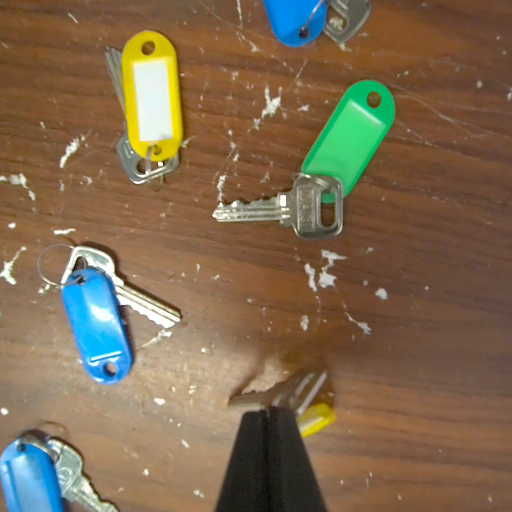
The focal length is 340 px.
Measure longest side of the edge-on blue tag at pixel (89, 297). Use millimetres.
50mm.

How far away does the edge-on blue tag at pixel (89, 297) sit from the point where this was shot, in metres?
0.149m.

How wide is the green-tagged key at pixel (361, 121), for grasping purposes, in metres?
0.023m.

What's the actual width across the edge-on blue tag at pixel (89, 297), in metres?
0.022m.

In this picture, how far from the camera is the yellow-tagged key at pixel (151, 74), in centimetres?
14.7cm.

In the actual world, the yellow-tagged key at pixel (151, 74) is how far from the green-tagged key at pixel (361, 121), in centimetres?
9.1cm.

